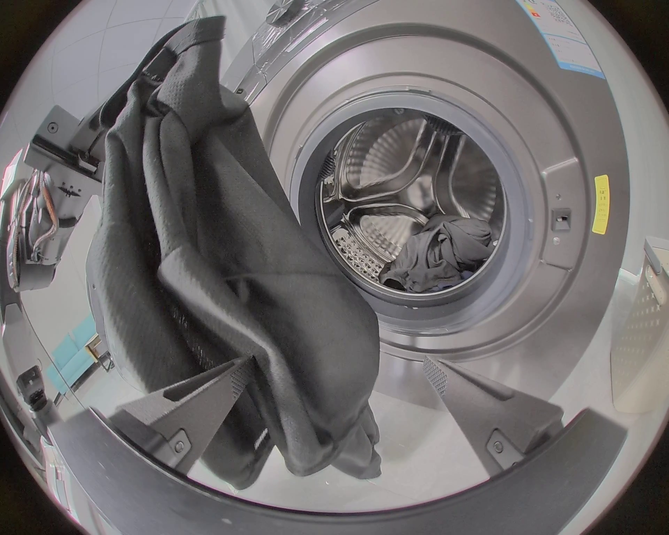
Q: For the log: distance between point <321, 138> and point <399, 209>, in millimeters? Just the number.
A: 336
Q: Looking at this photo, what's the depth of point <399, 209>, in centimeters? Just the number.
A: 46.5
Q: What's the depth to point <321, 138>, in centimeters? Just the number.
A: 19.0
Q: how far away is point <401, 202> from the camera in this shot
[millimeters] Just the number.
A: 453
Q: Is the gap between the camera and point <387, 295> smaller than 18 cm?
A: no
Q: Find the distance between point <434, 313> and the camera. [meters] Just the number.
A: 0.251
